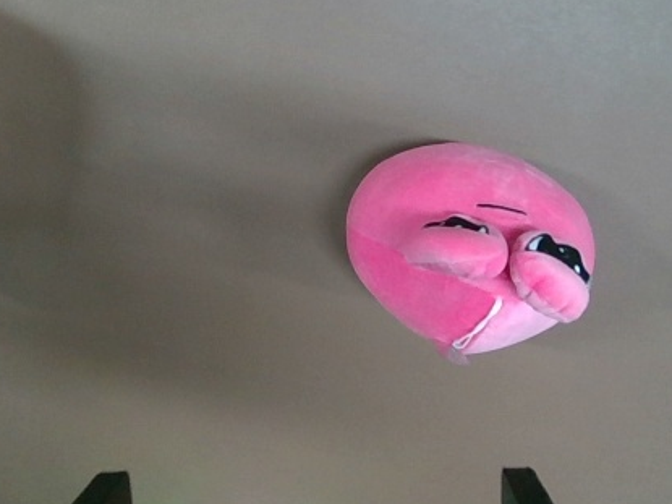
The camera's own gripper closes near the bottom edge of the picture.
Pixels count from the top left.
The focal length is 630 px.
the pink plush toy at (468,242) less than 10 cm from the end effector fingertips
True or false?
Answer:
False.
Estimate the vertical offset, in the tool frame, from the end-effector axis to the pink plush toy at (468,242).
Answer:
4.2 cm up.
